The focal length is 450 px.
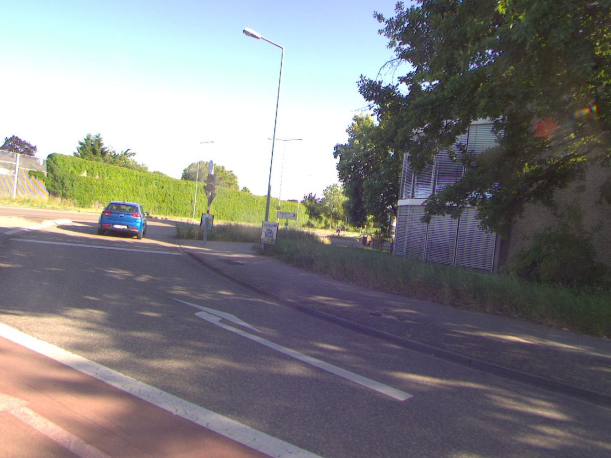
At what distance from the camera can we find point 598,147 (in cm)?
891

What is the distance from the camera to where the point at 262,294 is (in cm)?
970

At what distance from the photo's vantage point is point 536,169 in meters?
14.2

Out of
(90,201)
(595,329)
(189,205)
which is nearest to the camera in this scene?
(595,329)

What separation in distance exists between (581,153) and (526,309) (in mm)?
6642

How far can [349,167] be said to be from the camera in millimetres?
31604

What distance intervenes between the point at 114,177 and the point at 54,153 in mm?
8500

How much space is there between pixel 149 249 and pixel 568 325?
1282 centimetres

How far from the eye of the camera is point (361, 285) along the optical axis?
11.9 metres

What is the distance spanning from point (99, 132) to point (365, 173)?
164ft

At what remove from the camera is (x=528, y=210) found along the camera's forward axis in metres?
17.5

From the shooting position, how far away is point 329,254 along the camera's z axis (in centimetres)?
1430

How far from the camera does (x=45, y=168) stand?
5123 cm

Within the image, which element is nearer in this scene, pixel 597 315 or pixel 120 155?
pixel 597 315

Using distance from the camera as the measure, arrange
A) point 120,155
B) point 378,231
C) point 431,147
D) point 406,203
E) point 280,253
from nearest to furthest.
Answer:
1. point 431,147
2. point 280,253
3. point 406,203
4. point 378,231
5. point 120,155

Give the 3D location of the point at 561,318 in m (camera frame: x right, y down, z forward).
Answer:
(5.08, 1.72, 8.99)

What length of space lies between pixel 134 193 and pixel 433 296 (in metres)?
57.0

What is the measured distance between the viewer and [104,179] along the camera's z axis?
57775 mm

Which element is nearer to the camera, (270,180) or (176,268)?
(176,268)

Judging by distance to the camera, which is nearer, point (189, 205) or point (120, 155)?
point (120, 155)

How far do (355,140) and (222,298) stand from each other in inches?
1048

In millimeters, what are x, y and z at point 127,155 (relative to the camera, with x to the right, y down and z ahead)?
(-25593, -10216, 64706)

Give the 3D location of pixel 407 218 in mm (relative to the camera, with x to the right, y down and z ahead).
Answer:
(4775, -490, 21160)
